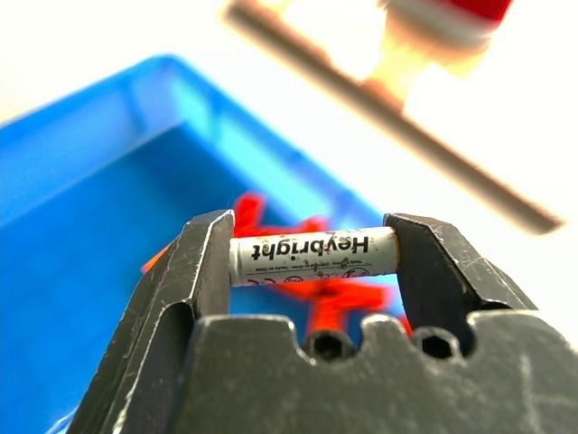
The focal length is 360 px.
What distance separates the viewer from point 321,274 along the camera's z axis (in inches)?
3.98

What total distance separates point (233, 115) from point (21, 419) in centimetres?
18.8

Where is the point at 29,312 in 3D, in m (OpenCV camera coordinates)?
(-0.133, 0.050, 0.183)

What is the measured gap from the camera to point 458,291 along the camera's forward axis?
6.6 centimetres

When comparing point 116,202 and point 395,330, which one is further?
point 116,202

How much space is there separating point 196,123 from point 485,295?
0.716ft

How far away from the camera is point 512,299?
6.1 centimetres

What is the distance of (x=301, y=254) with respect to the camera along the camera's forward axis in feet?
0.328

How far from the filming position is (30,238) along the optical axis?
0.204 meters

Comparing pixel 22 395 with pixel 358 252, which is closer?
pixel 358 252

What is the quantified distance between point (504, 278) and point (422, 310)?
0.072 ft

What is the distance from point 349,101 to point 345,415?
0.243 meters

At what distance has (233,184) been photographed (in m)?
0.220

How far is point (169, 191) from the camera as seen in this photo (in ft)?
0.720

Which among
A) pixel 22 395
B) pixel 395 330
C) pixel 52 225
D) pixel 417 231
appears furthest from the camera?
pixel 52 225

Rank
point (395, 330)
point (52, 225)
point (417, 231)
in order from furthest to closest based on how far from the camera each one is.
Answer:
point (52, 225)
point (417, 231)
point (395, 330)

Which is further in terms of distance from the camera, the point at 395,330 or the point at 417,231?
the point at 417,231

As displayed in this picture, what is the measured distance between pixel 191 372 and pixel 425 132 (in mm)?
236

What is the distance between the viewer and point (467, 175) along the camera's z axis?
227 millimetres

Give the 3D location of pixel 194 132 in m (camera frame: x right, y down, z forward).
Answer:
(-0.061, -0.057, 0.240)

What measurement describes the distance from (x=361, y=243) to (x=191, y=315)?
2.13 inches

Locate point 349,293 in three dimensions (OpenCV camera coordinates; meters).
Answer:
(0.031, 0.037, 0.173)

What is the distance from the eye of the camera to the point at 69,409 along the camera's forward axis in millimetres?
160
